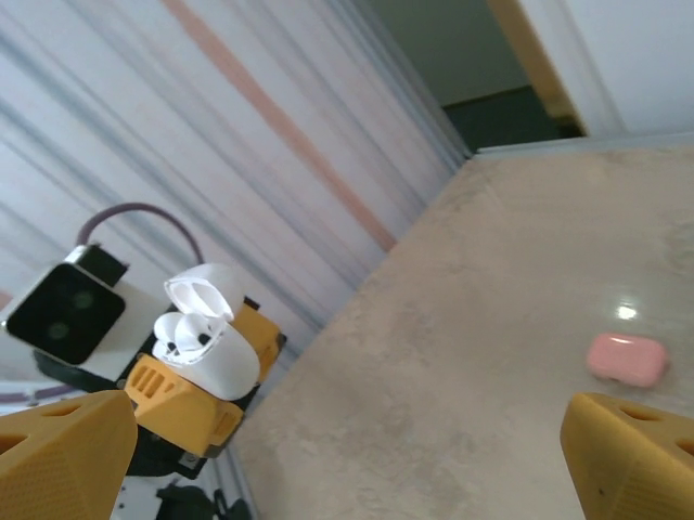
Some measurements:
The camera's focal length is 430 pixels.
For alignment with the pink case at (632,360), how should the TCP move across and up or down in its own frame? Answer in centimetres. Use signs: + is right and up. (24.8, -17.4)
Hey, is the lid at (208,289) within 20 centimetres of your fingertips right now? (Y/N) Y
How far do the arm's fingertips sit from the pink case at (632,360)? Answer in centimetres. 37.7
